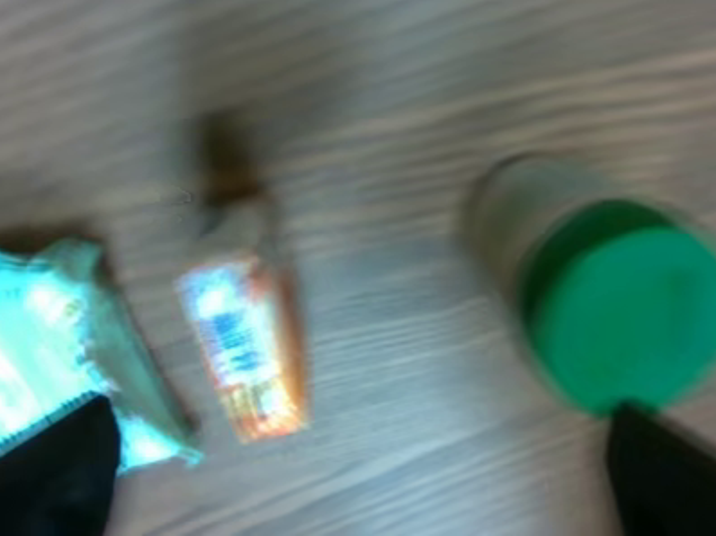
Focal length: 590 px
Q: Let me know the length of the round labelled container.
A: That's around 10.6 centimeters.
Q: Depth of the round labelled container from the viewer?
A: Around 16.6 centimeters.
Q: Please work out how wide the round labelled container is.
A: I'd estimate 5.7 centimeters.
